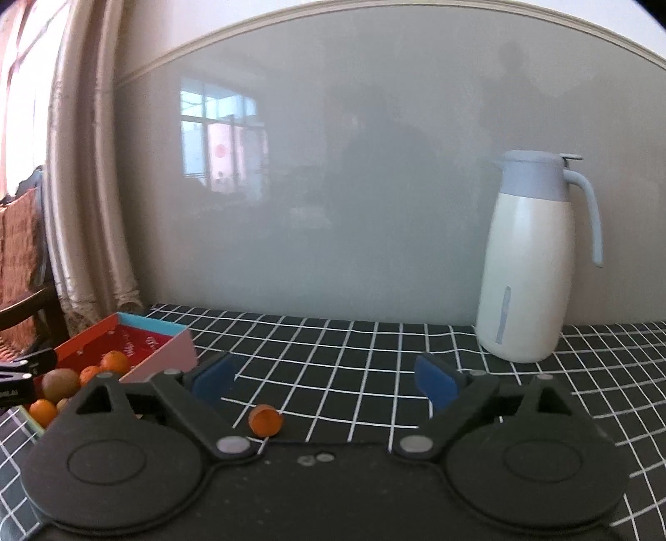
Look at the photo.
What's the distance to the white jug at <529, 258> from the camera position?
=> 30.8 cm.
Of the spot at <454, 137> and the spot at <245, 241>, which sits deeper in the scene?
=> The spot at <245, 241>.
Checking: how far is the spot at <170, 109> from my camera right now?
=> 50.7 cm.
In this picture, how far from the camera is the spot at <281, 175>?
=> 49.4 cm.
